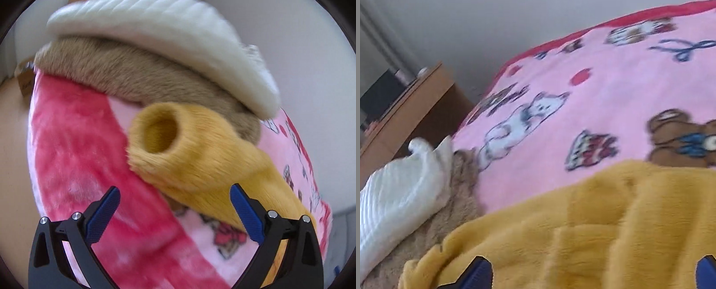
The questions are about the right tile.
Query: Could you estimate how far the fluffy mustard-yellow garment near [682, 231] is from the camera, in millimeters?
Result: It's roughly 210 mm from the lens.
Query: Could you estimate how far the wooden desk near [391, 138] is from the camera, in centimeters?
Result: Maybe 122.2 cm.
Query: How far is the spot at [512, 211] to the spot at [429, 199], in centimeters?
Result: roughly 19.9 cm
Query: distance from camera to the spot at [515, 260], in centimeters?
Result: The spot at [515, 260] sits about 38.2 cm away.
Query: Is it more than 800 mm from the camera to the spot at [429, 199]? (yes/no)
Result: No
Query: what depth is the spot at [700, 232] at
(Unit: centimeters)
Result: It's roughly 20.0 cm from the lens.
